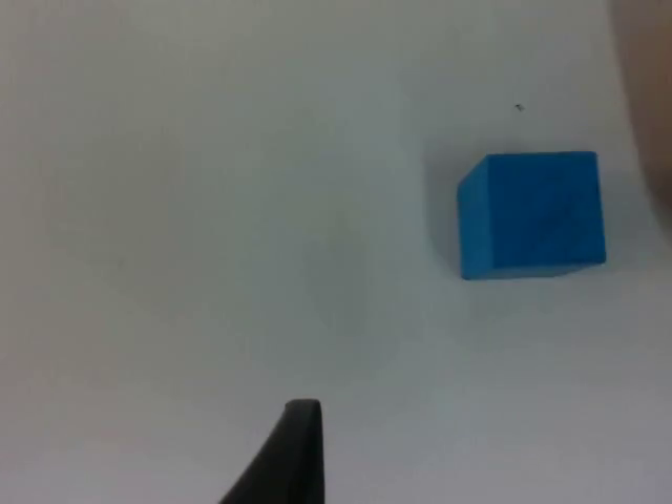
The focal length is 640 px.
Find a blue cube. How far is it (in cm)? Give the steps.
Position in the image: (528, 207)
Edges: (459, 218), (602, 211)
Size in the image = √((602 − 459)² + (218 − 211)²) = 143 px
Physical size ≈ 6.5 cm
Distance from the camera = focal length × physical size ÷ size in the image = 640 × 6.5 ÷ 143 = 29.1 cm
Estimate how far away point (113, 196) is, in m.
0.313
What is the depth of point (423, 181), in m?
0.324
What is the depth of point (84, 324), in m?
0.302
